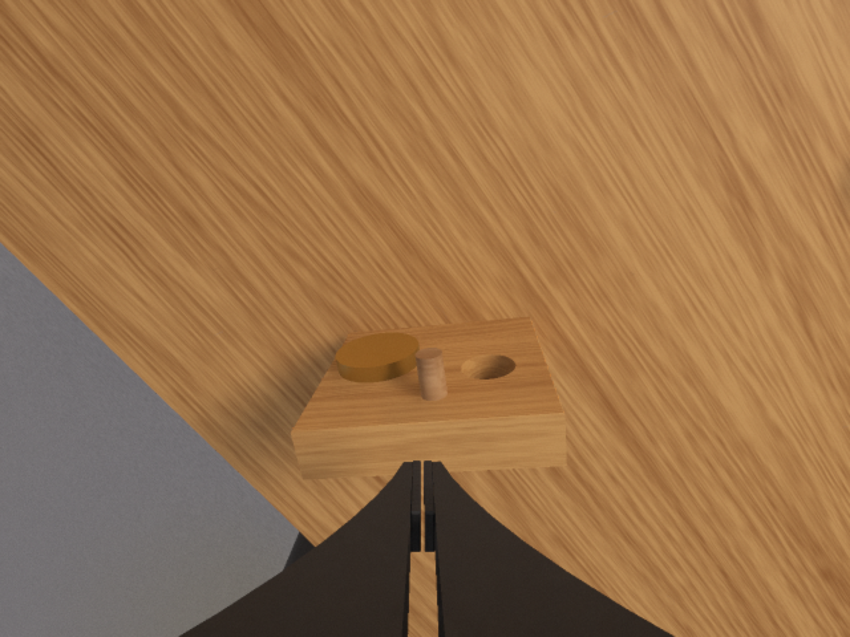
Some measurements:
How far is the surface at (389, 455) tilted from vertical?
90 degrees

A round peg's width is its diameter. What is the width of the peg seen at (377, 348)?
1.6 inches

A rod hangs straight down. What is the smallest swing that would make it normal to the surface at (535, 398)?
90 degrees

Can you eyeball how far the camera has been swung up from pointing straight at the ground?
21 degrees

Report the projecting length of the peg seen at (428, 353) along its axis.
0.7 inches

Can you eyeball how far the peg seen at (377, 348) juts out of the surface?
0.3 inches

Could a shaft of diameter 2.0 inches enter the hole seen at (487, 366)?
no

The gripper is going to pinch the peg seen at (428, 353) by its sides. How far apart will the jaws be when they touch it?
0.4 inches

